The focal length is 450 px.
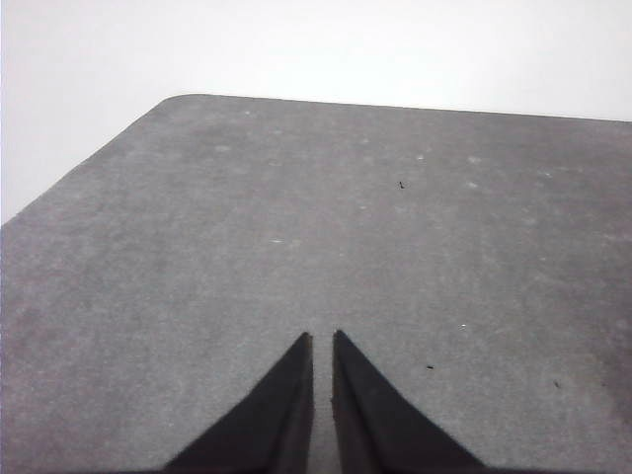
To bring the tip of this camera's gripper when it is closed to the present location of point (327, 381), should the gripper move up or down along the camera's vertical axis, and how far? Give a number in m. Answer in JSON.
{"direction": "down", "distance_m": 0.053}

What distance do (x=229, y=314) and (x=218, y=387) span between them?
0.060 meters

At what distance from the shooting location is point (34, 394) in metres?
0.241

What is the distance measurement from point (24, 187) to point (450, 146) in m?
0.729

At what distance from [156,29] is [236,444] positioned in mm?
718

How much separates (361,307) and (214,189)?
0.219 metres

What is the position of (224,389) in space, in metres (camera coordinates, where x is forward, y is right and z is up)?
(0.250, -0.055, -0.084)

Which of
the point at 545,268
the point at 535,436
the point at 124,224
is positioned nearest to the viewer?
the point at 535,436

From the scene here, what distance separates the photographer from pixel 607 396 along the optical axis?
10.10 inches

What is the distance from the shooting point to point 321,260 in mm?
356

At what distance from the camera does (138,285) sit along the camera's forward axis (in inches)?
12.65

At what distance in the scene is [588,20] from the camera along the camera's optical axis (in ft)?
2.061

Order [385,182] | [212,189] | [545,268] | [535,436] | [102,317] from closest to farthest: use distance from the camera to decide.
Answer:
1. [535,436]
2. [102,317]
3. [545,268]
4. [212,189]
5. [385,182]

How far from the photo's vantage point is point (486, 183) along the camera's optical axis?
48.9cm

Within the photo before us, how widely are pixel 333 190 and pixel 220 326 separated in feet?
0.704

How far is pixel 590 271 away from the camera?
36.0 centimetres

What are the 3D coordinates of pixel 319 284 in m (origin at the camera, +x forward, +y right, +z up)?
(0.330, -0.003, -0.035)

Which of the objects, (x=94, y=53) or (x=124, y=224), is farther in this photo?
(x=94, y=53)

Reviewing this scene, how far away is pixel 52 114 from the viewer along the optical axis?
72.8 cm

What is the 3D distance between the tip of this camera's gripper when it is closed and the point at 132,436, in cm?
15.5

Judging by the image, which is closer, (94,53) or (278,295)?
(278,295)

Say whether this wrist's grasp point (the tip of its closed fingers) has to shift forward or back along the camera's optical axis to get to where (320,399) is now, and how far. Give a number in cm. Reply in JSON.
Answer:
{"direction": "forward", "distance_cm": 12.4}

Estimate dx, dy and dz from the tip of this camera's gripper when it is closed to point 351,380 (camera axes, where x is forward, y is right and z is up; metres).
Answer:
(-0.030, 0.005, 0.000)

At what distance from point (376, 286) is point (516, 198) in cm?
21.7

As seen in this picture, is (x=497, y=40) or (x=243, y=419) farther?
(x=497, y=40)

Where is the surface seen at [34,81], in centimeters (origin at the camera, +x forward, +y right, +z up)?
(70.1, -45.1, 24.4)

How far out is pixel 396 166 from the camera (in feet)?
1.698
